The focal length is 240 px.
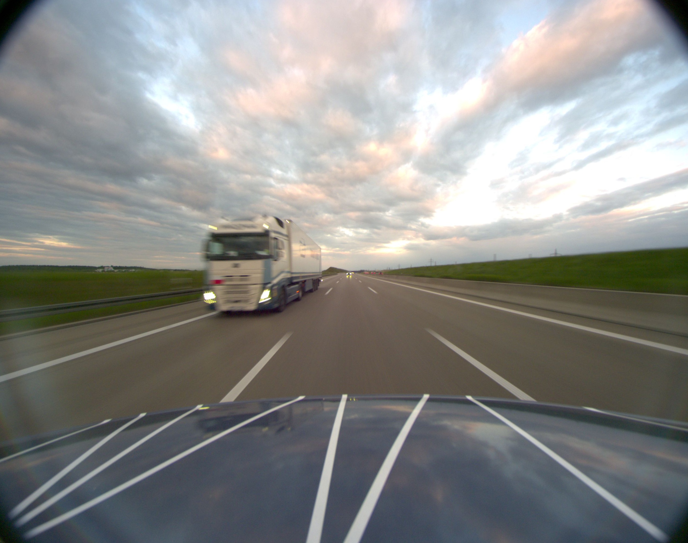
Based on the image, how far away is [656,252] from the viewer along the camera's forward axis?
85.3 feet

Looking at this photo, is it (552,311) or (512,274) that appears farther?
(512,274)

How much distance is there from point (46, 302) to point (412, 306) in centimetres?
1456

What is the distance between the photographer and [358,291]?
19945 mm

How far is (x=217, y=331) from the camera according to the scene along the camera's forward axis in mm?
7200

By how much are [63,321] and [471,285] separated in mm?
17268

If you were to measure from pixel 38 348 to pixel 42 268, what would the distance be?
8.60 meters

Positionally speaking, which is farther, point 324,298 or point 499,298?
point 324,298

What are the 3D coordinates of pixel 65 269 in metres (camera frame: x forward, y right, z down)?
(11.09, -12.83, -0.22)

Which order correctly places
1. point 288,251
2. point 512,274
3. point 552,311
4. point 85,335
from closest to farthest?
1. point 85,335
2. point 552,311
3. point 288,251
4. point 512,274

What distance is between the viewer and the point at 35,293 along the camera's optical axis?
29.7ft

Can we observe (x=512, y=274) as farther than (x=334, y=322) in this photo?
Yes

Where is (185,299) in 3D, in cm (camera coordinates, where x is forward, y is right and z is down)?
(1410, -932, 149)

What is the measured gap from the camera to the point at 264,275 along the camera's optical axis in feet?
27.5

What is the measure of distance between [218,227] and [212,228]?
11.6 inches

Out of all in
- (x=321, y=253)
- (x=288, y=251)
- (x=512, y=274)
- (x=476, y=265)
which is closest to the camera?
(x=288, y=251)

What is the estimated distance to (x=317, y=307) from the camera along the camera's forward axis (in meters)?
11.3

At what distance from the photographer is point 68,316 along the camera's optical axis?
7.58 meters

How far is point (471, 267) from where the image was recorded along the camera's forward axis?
207 feet

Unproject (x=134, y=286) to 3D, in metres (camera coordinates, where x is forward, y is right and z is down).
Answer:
(13.45, -11.72, 0.70)

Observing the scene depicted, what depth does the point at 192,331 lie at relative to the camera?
7.30 metres

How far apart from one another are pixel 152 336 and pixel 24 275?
312 inches

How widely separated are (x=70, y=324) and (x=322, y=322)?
334 inches
